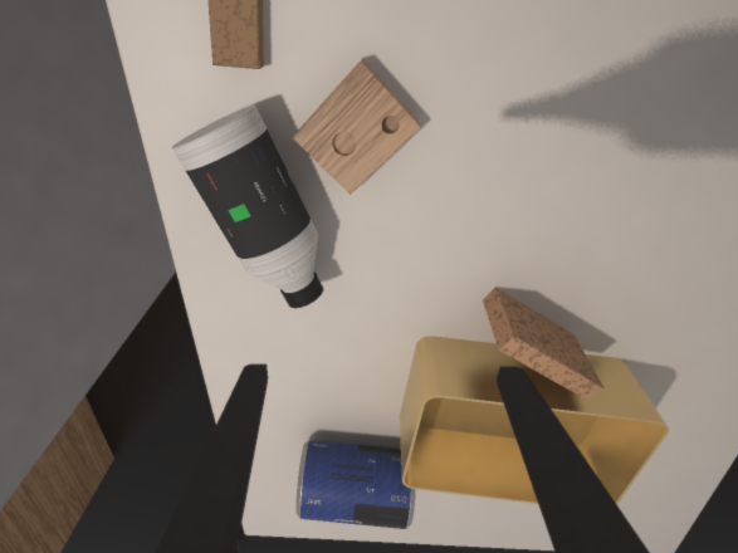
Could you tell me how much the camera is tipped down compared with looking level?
60 deg.
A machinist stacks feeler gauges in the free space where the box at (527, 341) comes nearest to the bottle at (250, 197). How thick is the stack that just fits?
12.9 cm.
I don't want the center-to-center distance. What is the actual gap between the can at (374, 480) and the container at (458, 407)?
1.2 cm.
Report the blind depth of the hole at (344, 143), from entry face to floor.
0.4 cm.
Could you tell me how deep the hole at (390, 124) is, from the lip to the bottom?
0.7 cm.
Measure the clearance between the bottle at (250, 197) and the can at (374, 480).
17.0 cm.
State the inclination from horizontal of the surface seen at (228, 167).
14 deg.
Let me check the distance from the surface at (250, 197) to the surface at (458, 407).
28.5 cm.
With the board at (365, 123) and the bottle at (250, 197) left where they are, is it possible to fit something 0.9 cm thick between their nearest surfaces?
Yep.
